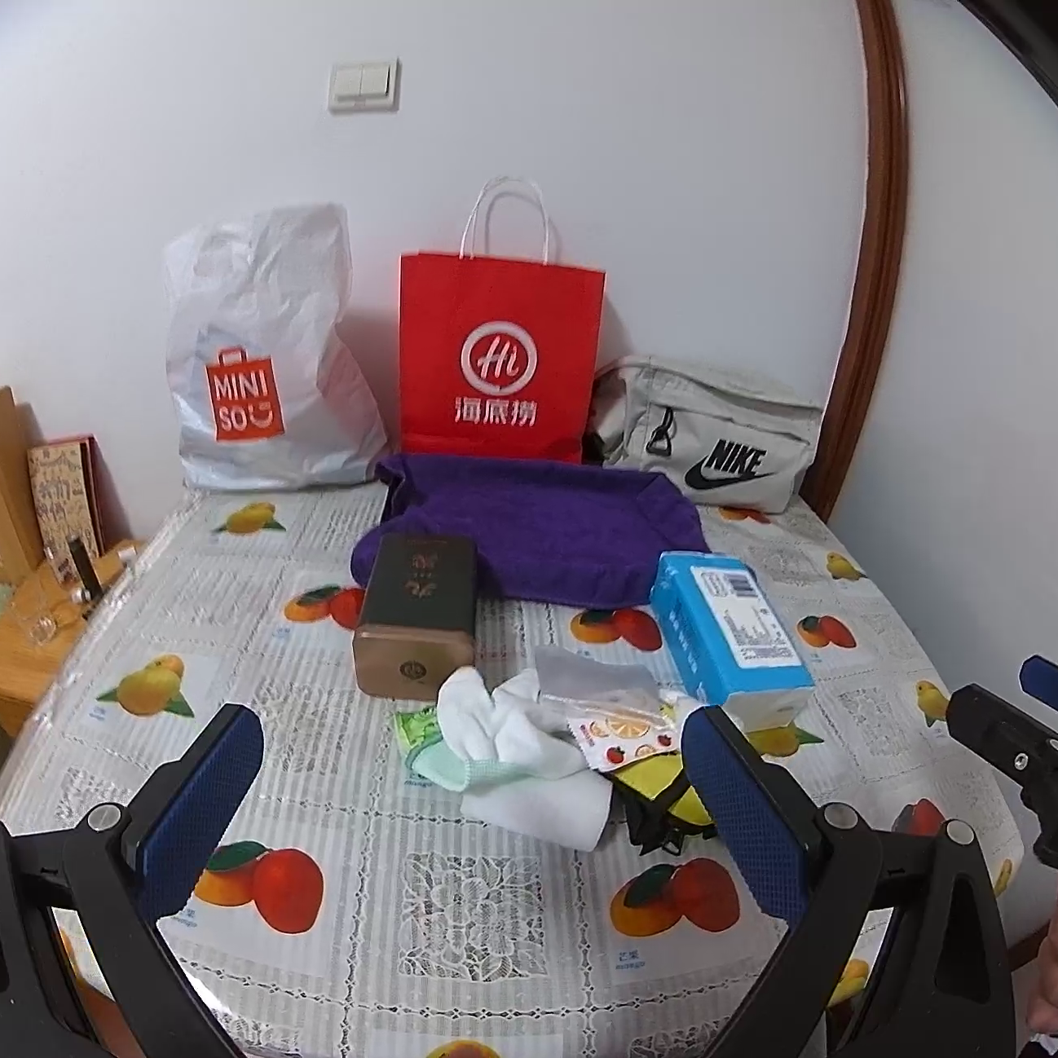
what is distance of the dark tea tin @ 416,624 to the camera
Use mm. 320 mm
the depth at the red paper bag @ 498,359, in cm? 52.9 cm
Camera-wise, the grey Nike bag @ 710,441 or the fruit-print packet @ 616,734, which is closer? The fruit-print packet
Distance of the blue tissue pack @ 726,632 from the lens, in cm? 33.7 cm
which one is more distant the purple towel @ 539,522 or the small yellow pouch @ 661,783 The purple towel
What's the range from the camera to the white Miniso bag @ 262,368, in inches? 17.3 in
